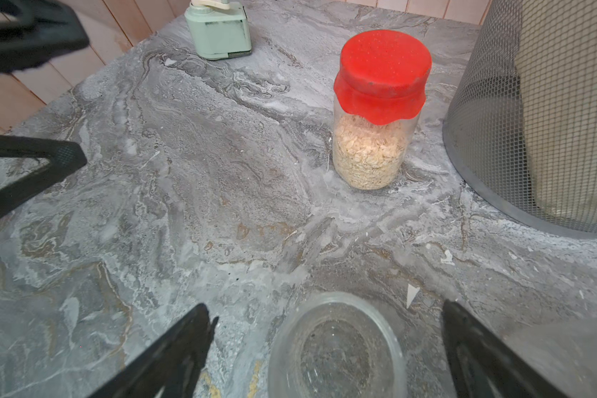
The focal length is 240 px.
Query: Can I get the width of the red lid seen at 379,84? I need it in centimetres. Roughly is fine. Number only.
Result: 6
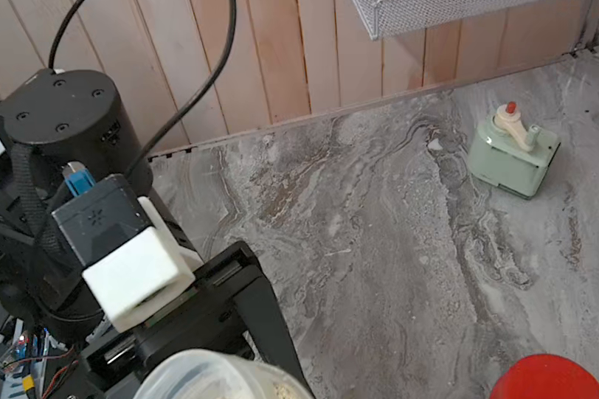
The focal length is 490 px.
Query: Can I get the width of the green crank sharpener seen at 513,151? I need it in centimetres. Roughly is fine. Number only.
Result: 9
